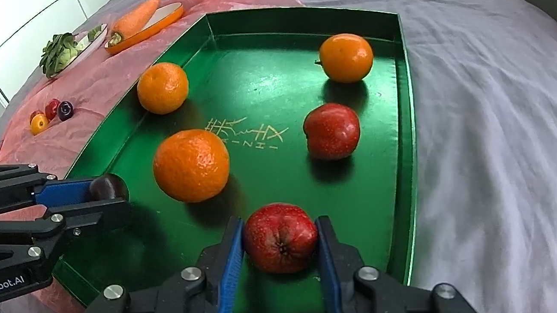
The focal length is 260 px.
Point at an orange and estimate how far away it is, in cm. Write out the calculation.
Pixel: (192, 161)
Edges: (191, 130), (191, 202)
Apparent size = 202 - 130 = 72 px
True size ≈ 3.9 cm
Distance = focal length · true size / apparent size = 260 · 3.9 / 72 = 14.1 cm
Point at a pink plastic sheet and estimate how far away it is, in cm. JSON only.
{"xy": [94, 83], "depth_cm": 29.1}
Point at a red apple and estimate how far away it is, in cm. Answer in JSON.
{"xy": [280, 236], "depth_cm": 10.4}
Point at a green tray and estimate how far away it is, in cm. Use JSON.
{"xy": [256, 79], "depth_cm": 22.1}
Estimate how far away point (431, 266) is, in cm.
10.4
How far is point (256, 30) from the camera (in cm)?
27.2
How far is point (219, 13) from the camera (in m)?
0.268
